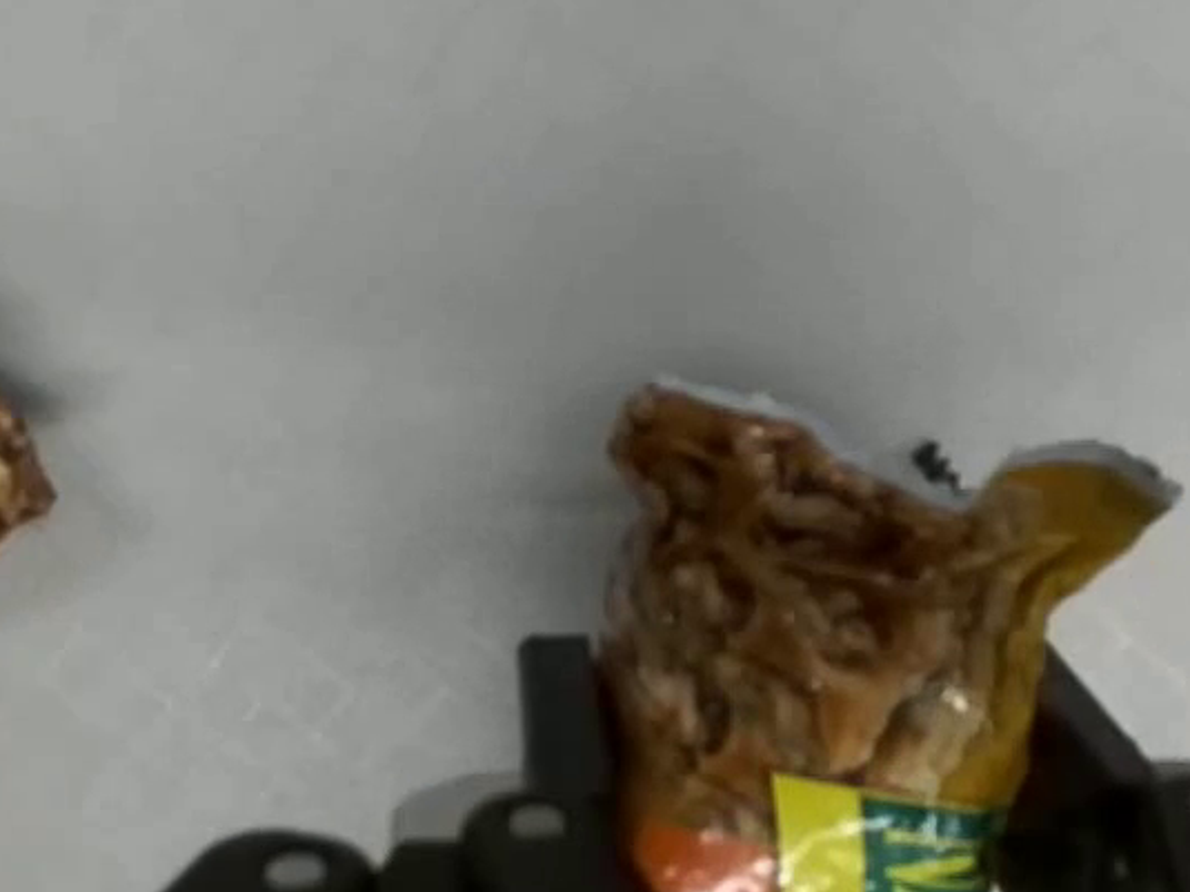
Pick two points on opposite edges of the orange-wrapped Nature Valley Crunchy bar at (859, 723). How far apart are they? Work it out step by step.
Real size ≈ 3.9 cm
Endpoints: (609, 625), (1016, 785)
Size in the image = sqrt((1016 - 609)^2 + (785 - 625)^2) = 437 px
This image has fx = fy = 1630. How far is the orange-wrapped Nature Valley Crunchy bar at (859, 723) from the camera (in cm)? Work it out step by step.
Distance = focal length * real size / size in the image = 1630 * 3.9 / 437 = 14.5 cm
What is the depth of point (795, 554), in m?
0.14
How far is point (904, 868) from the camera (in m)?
0.14
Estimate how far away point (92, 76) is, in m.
0.19
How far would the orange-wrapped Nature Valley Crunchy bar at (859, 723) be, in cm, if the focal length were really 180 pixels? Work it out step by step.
Distance = focal length * real size / size in the image = 180 * 3.9 / 437 = 1.6 cm
